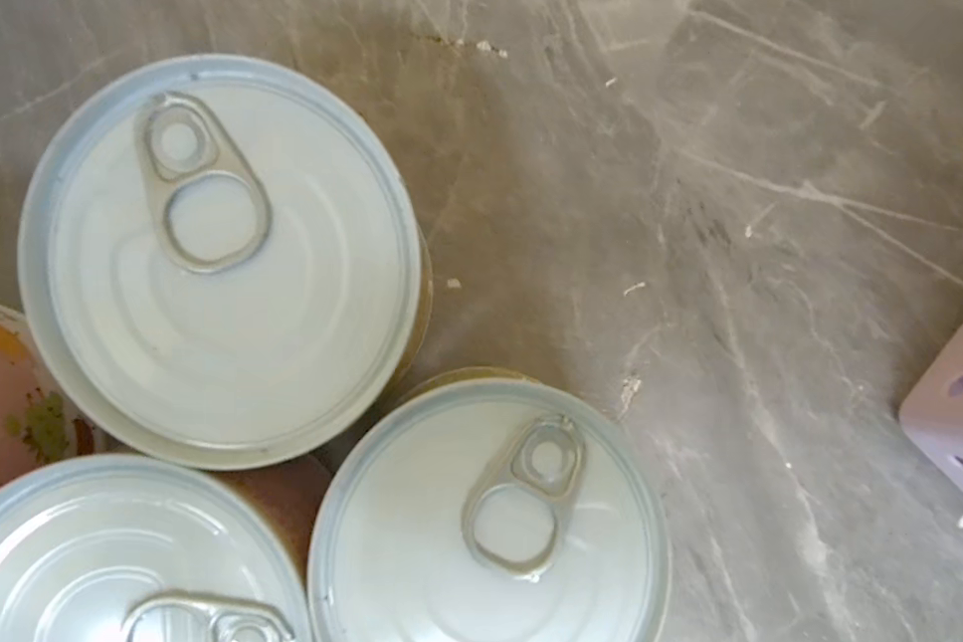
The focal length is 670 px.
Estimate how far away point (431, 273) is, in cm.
19.4
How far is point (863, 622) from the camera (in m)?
0.213
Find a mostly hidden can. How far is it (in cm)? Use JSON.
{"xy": [220, 245], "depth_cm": 13.2}
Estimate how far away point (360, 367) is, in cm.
13.4
